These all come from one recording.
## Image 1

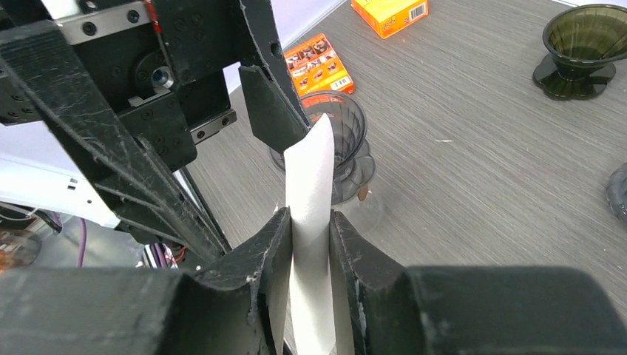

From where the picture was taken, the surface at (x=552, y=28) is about 17.3 inches away.
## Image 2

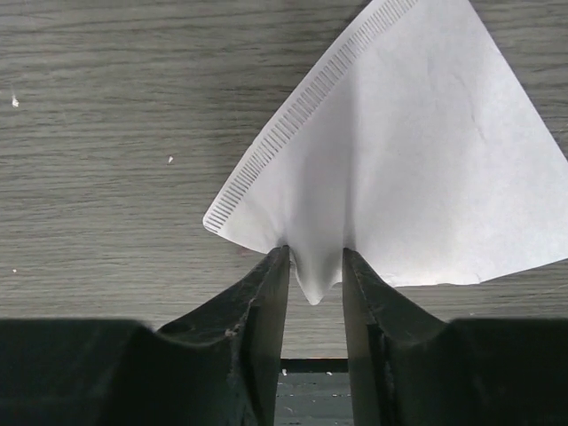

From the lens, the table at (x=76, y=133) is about 5.2 inches away.
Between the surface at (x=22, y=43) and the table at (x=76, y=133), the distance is 1.1 inches.
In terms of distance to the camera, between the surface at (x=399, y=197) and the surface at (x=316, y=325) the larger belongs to the surface at (x=316, y=325).
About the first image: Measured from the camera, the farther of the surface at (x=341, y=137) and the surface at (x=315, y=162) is the surface at (x=341, y=137).
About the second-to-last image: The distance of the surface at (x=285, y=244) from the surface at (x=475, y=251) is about 14.8 inches.
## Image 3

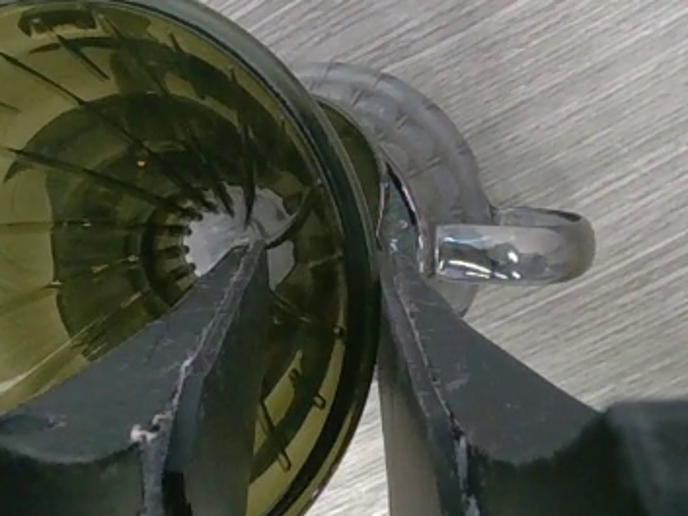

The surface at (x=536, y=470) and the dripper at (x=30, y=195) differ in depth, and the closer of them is the surface at (x=536, y=470).
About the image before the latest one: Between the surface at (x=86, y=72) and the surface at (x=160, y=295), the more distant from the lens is the surface at (x=160, y=295).
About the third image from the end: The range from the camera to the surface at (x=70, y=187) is 16.2 inches.
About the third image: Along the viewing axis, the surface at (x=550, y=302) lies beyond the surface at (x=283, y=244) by 5.7 inches.
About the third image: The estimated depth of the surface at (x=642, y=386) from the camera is 11.8 inches.
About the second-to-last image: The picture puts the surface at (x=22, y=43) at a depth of 4.7 inches.
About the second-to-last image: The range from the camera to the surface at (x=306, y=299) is 6.5 inches.
